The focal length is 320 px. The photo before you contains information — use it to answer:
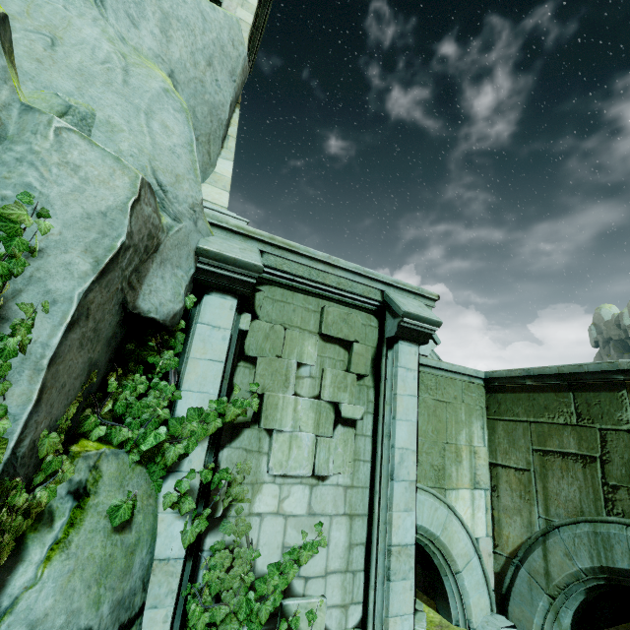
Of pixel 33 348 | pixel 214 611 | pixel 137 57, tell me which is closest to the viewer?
pixel 33 348

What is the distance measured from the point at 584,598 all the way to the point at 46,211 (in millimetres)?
8878

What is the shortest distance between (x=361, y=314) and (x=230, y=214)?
2.97m

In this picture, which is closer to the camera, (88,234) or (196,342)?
(88,234)

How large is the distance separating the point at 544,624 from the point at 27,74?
10615 millimetres

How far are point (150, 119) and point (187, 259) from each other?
5.85 ft

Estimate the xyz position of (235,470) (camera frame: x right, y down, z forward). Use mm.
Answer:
(-1129, 2209, 4488)

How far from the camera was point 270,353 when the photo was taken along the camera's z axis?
5.05 m

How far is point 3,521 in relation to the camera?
214 cm

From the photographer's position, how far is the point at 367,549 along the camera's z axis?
502 cm

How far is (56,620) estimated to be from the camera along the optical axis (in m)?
2.38

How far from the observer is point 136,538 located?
324cm

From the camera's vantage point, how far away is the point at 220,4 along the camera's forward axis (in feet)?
23.0

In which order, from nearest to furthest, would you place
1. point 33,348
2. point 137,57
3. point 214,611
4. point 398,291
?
point 33,348 → point 214,611 → point 137,57 → point 398,291

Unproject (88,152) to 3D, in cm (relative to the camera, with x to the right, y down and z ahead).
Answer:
(-195, -140, 270)

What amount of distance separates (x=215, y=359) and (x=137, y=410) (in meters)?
1.09

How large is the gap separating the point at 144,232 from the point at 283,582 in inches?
188

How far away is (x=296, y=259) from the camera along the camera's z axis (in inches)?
214

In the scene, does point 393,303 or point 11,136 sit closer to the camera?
point 11,136

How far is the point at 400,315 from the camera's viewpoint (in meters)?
5.58

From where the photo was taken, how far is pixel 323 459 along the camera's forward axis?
493 cm

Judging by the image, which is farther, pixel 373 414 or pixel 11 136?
pixel 373 414

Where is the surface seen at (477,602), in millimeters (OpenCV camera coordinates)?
(3053, 5395, 5902)
